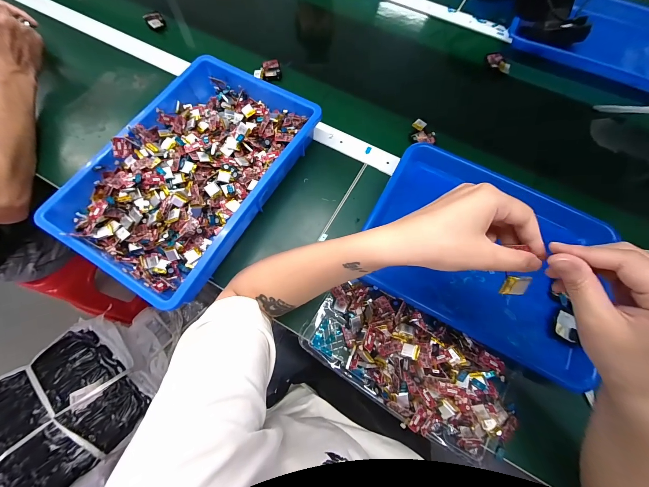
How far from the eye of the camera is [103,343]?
0.69m

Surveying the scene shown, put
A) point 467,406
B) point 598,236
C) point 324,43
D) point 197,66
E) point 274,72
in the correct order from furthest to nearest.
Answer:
1. point 324,43
2. point 274,72
3. point 197,66
4. point 598,236
5. point 467,406

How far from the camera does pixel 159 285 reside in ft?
1.17

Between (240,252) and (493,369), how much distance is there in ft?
1.23

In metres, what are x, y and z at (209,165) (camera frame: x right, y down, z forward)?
(-0.180, -0.122, 0.428)

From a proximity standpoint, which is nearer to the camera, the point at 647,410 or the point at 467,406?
the point at 647,410

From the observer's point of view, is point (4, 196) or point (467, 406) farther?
point (4, 196)

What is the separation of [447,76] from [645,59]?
14.46 inches

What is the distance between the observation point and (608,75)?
51.3 cm

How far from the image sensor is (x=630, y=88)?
50.4 cm

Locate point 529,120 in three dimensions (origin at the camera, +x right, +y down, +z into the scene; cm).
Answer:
(54.3, -32.5, 72.6)

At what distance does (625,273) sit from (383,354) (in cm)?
23.3

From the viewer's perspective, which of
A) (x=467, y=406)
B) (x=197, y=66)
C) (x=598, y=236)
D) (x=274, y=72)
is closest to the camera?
(x=467, y=406)

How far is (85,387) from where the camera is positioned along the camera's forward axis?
630 mm

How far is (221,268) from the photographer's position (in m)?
0.41

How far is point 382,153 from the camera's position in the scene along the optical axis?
1.548 ft

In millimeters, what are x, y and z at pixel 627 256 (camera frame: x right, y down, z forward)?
(205, 9, 186)

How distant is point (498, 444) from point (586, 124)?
2.444 ft

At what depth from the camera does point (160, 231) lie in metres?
0.39

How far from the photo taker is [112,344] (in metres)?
0.70

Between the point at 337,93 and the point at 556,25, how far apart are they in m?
0.42

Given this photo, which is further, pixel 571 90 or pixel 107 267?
pixel 571 90

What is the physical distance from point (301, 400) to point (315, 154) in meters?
0.40
